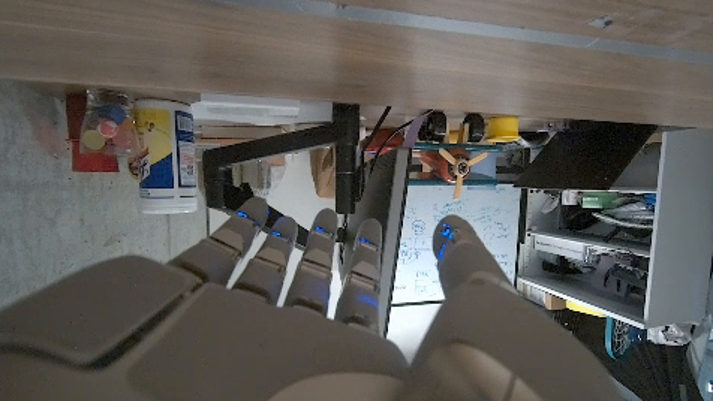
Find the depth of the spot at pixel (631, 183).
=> about 1.74 m
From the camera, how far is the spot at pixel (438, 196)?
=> about 2.22 m
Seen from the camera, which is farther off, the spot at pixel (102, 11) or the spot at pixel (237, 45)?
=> the spot at pixel (237, 45)
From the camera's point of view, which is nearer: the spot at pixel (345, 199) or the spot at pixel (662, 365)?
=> the spot at pixel (345, 199)
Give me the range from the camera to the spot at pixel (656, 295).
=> about 1.55 m
